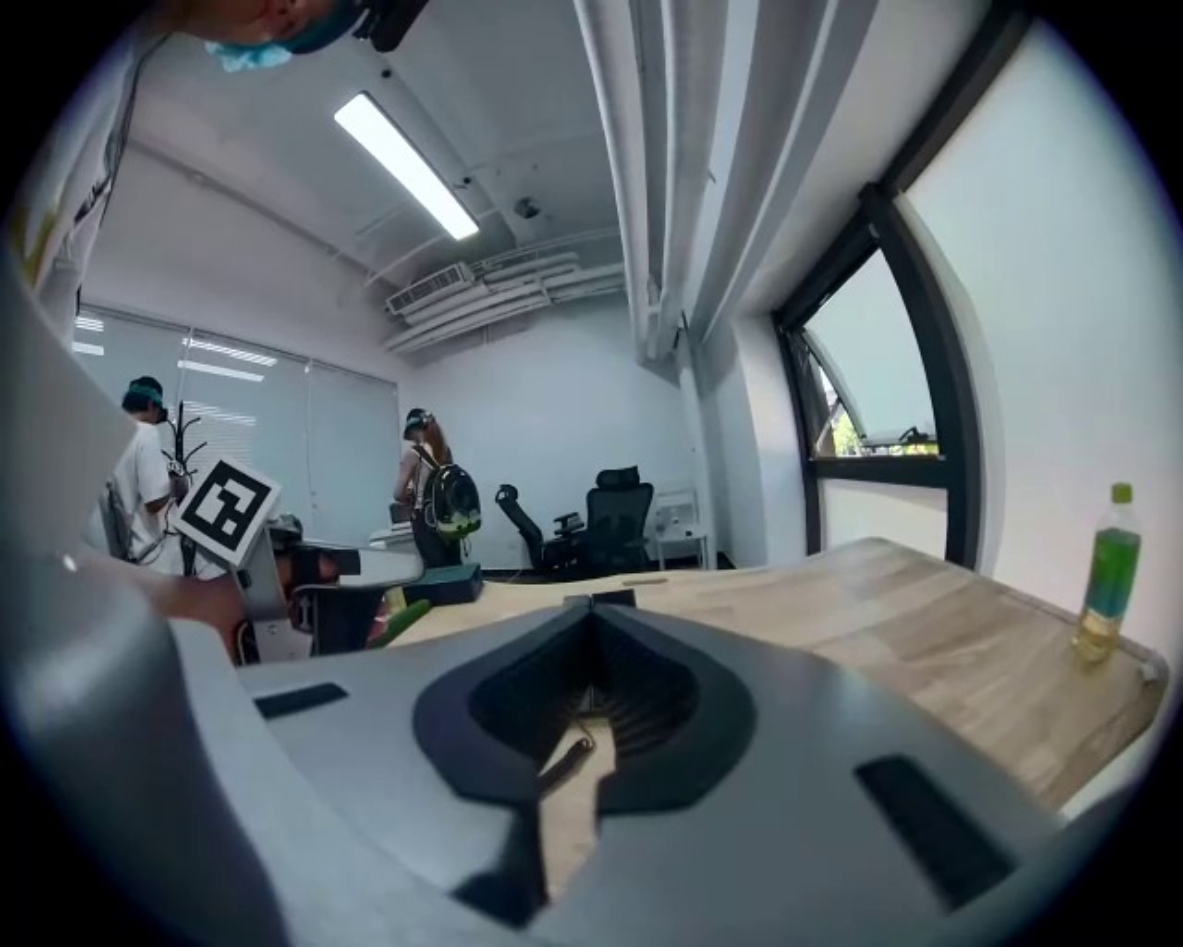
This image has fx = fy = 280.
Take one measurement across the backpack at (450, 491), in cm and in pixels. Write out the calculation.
Real span ≈ 29.2 cm
Opposite edges: (424, 495), (475, 488)
Apparent span = √((475 − 424)² + (495 − 488)²) = 51 px
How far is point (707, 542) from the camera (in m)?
1.958
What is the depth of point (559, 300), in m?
2.397
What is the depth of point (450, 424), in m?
2.876
